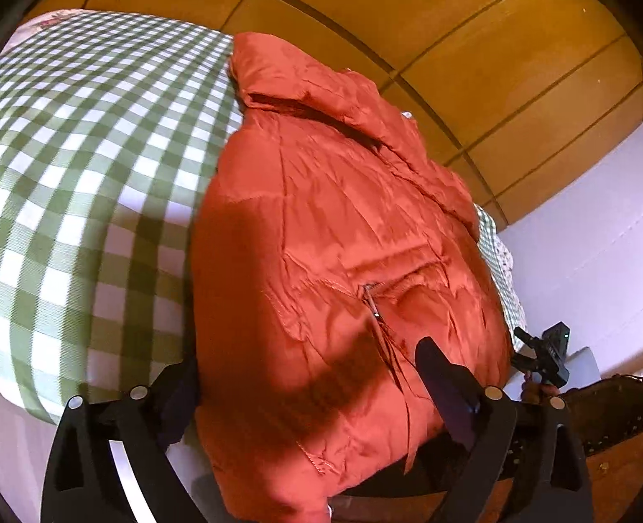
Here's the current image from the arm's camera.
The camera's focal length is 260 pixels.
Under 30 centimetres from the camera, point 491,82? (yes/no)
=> no
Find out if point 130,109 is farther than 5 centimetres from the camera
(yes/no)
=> yes
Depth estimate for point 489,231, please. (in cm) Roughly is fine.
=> approximately 89 centimetres
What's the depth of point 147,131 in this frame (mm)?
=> approximately 133 millimetres
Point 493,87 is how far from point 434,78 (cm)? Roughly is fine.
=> approximately 21 centimetres
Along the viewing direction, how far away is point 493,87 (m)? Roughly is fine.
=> approximately 0.48 metres
